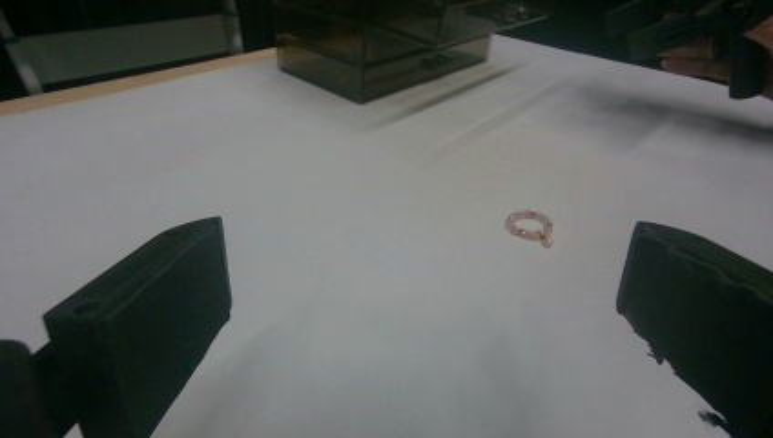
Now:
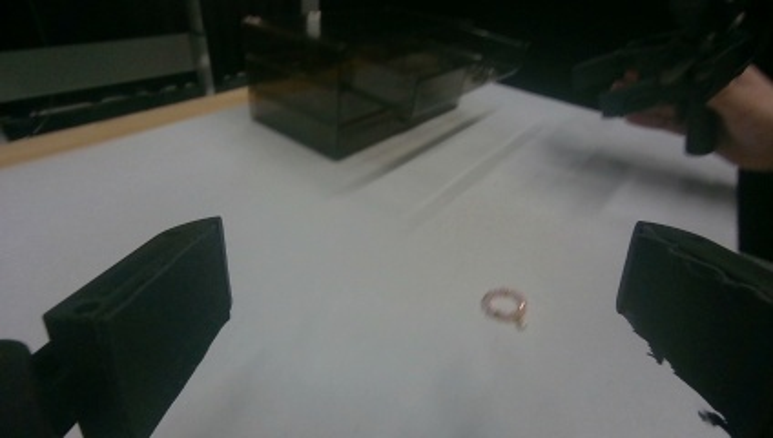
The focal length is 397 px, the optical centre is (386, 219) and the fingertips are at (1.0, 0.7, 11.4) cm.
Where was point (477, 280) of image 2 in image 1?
[501, 205]
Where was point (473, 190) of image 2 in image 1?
[500, 130]
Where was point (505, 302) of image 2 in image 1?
[531, 222]
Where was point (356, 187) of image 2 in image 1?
[379, 126]
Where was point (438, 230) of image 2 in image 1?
[463, 163]
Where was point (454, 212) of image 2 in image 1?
[480, 148]
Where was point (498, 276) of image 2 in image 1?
[523, 202]
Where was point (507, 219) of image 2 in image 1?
[535, 154]
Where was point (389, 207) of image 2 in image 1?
[413, 142]
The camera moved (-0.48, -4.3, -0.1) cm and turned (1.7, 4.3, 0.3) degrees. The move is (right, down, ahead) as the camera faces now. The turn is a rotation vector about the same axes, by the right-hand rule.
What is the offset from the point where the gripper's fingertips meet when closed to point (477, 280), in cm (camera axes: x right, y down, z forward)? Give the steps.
Match in image 1: (501, 205)
Lens distortion: small
Without the rotation = (501, 205) rotated by (-1.7, -4.3, -0.3) degrees = (469, 216)
Disparity in y = 216 - 280 = -64 px
Pixels from centre = 216 - 219 = -3 px
Depth = (focal length × move down - pixels from centre × move ahead) / disparity = (397 × (-4.3) - (-3) × (-0.1)) / (-64) = (-1707.1 - 0.3) / (-64) = -1707.4 / (-64) = 26.7 cm
Right of the camera = (x - centre x) × depth / focal length = (477 - 386) × 26.7 / 397 = 6.1 cm
Down from the camera = (y - centre y) × depth / focal length = (280 - 219) × 26.7 / 397 = 4.1 cm
Offset = (right, down, depth) - fingertips = (6.1, 4.1, 26.7) - (1.0, 0.7, 11.4) = (5.1, 3.4, 15.3) cm
Is that point where the fingertips would close? no
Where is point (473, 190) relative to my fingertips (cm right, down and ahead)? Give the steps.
Match in image 1: (500, 130)
Lens distortion: small
Without the rotation = (500, 130) rotated by (-1.7, -4.3, -0.3) degrees = (467, 143)
Disparity in y = 143 - 190 = -47 px
Pixels from centre = 143 - 219 = -76 px
Depth = (focal length × move down - pixels from centre × move ahead) / disparity = (397 × (-4.3) - (-76) × (-0.1)) / (-47) = (-1707.1 - 7.6) / (-47) = -1714.7 / (-47) = 36.5 cm
Right of the camera = (x - centre x) × depth / focal length = (473 - 386) × 36.5 / 397 = 8.0 cm
Down from the camera = (y - centre y) × depth / focal length = (190 - 219) × 36.5 / 397 = -2.7 cm
Offset = (right, down, depth) - fingertips = (8.0, -2.7, 36.5) - (1.0, 0.7, 11.4) = (7.0, -3.4, 25.1) cm
Is that point where the fingertips would close? no
